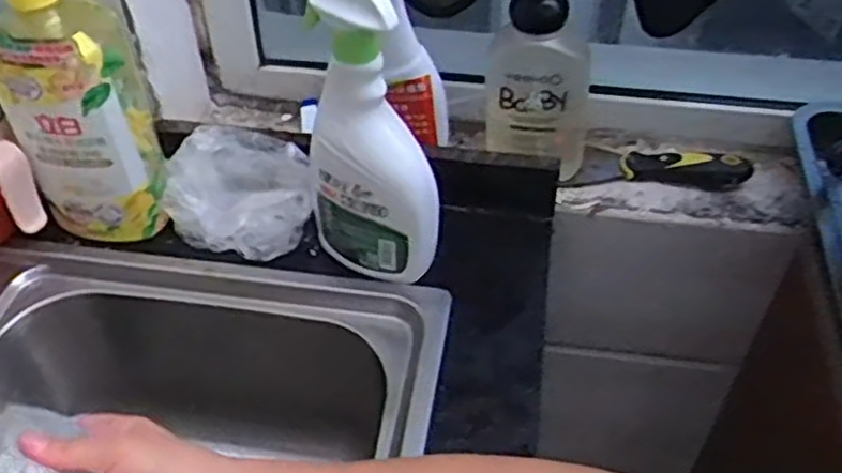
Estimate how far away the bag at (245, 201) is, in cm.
66.8
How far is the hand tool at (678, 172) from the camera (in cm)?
71.3
